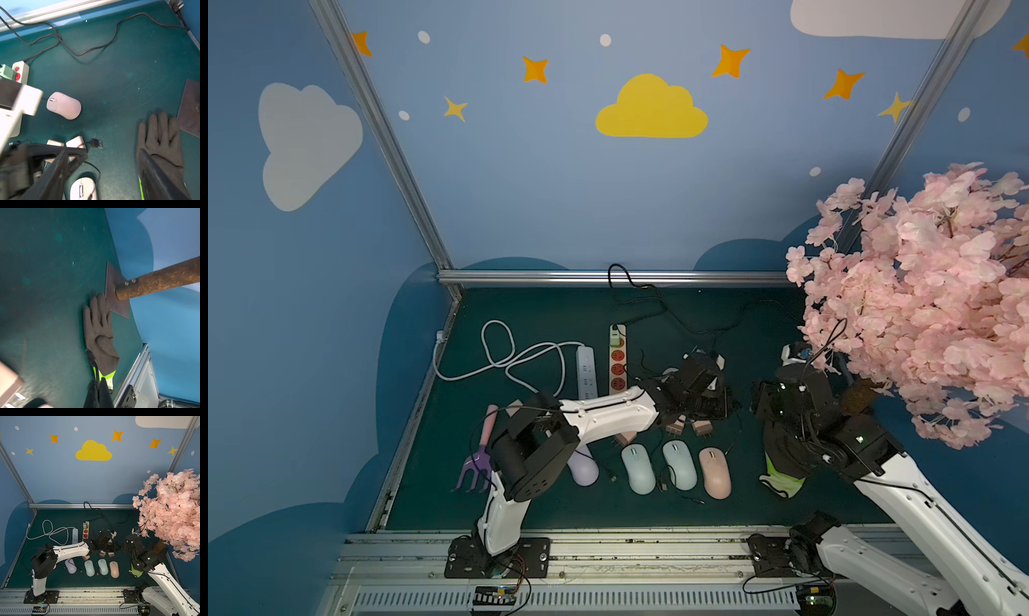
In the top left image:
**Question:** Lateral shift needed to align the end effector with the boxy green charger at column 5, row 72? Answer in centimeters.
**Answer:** Left: 31.4 cm

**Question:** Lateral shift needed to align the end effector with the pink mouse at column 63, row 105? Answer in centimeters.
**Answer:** Left: 11.5 cm

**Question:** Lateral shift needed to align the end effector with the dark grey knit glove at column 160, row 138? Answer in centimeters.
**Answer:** Right: 14.0 cm

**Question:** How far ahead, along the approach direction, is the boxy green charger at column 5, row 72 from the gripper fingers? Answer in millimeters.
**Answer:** Roughly 287 mm

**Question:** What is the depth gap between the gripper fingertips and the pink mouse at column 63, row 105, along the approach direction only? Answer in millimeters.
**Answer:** Roughly 218 mm

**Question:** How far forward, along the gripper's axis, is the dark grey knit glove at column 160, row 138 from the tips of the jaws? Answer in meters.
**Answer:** Roughly 0.139 m

